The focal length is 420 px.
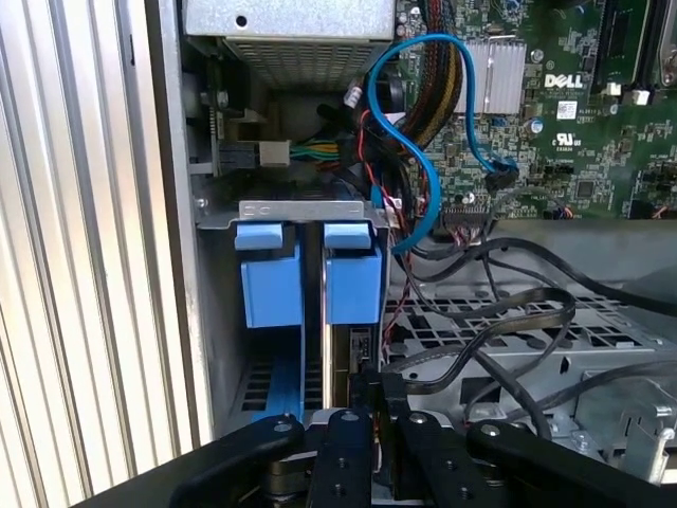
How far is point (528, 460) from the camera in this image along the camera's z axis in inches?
3.66

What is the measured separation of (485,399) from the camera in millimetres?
242

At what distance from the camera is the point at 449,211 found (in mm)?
289

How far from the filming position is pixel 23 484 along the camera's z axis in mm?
353

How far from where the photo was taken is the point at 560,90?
272 millimetres

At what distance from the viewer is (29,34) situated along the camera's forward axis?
261mm

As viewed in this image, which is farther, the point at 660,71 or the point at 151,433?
the point at 151,433

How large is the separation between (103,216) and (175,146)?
20.4cm

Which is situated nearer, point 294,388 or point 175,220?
point 175,220

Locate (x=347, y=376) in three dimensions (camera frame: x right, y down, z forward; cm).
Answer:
(0.3, 4.9, 17.4)

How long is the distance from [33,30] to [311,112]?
0.596 feet

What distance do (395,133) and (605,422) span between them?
0.19 m

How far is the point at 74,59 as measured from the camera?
26.7 centimetres

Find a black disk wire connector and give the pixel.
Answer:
[365,379]

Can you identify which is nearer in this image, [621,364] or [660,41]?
[621,364]

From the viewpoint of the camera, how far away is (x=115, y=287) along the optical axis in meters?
0.31

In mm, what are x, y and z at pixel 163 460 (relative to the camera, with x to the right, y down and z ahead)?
(-154, 176, 361)

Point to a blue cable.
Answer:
[430, 174]

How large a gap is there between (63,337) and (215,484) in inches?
11.80
